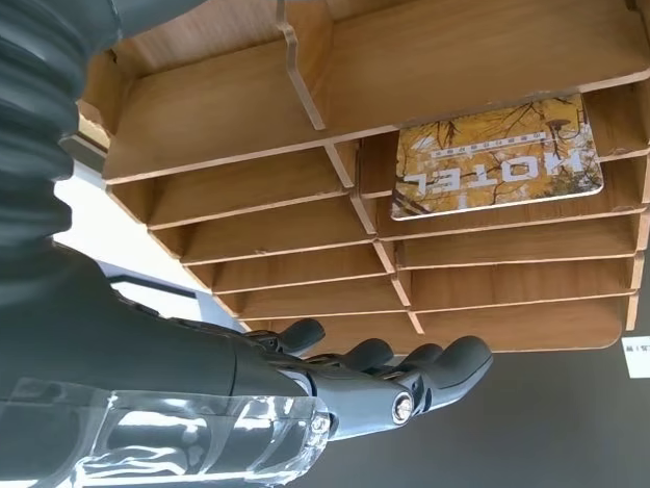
Tell me the actual length of the hotel card. Answer in mm. Answer in JSON.

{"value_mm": 52}

The hotel card — depth (mm)? Answer in JSON.

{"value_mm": 119}

